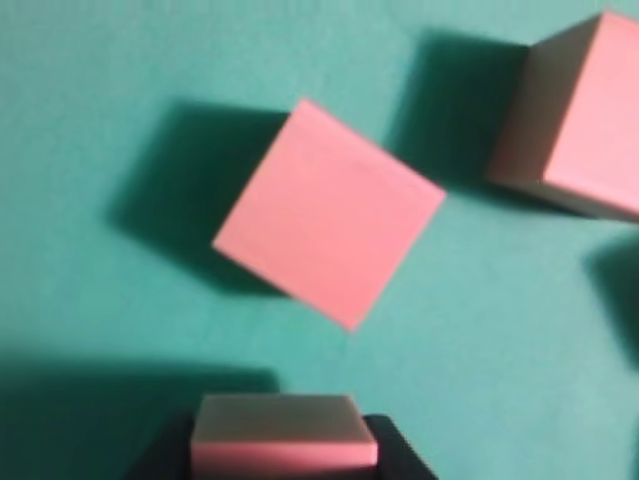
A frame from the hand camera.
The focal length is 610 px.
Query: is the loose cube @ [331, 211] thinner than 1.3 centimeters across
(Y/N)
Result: N.
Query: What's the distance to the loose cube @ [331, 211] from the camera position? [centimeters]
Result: 11.0 centimeters.
